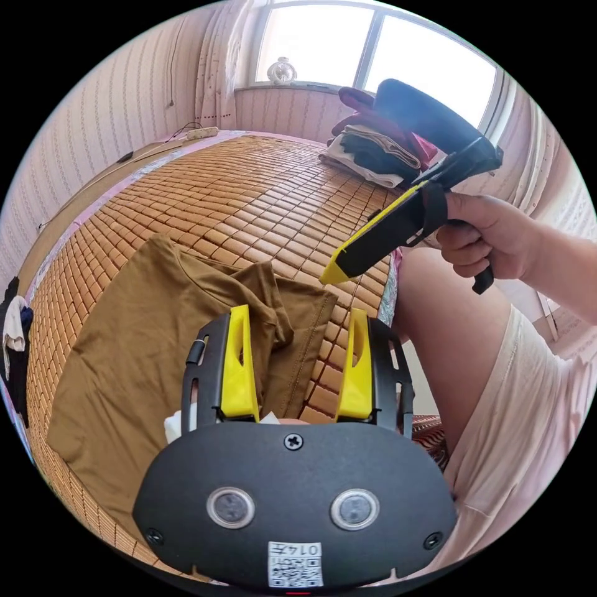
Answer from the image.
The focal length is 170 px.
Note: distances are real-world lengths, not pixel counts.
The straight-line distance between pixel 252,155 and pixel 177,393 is 0.695 meters.
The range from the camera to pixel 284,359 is 0.174 meters.
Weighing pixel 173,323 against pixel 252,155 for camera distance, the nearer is pixel 173,323.
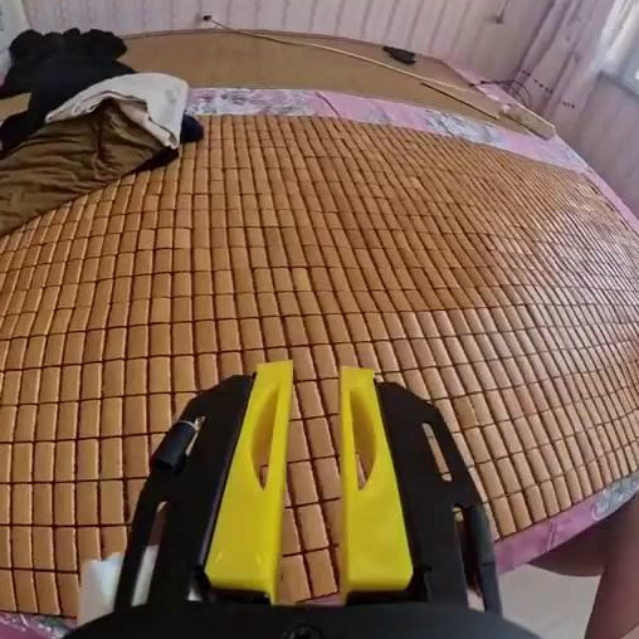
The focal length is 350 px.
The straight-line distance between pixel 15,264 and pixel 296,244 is 0.390 meters.
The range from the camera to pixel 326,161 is 0.617 meters.
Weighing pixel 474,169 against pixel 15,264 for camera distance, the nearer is pixel 15,264.
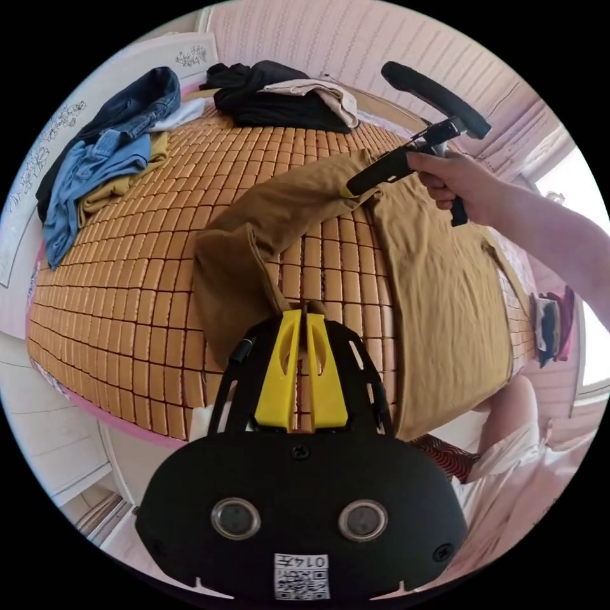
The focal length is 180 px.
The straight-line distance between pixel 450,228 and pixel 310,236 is 0.350 meters.
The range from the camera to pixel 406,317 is 0.216 meters.
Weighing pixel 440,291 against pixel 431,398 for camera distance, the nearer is pixel 431,398.
